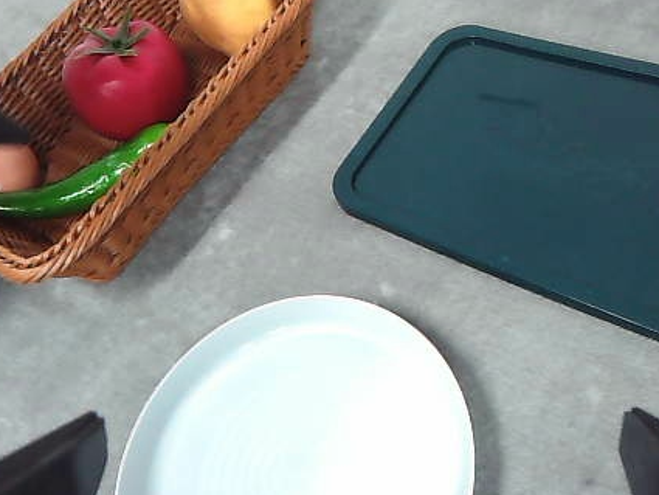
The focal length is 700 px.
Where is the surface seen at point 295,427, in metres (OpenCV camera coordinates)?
(-0.018, 0.094, 0.363)

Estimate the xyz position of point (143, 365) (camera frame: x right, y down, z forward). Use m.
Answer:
(-0.111, 0.071, 0.424)

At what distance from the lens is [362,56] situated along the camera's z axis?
1.666 feet

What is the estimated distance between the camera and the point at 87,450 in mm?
117

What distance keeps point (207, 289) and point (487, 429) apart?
0.195m

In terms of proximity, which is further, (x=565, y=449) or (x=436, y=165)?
(x=436, y=165)

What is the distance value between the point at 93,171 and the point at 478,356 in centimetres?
28.0

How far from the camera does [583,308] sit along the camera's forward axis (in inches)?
13.66

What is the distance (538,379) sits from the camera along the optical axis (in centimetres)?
33.8

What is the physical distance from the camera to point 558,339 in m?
0.346

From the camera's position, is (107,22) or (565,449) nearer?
(565,449)

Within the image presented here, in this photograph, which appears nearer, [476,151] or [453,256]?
[453,256]

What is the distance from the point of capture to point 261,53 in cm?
45.2

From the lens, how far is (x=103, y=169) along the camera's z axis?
18.50 inches

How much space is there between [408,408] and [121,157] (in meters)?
0.256

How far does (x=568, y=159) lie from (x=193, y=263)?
0.786ft

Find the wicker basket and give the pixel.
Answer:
(219, 72)

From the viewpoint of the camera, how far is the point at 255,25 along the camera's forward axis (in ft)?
1.575
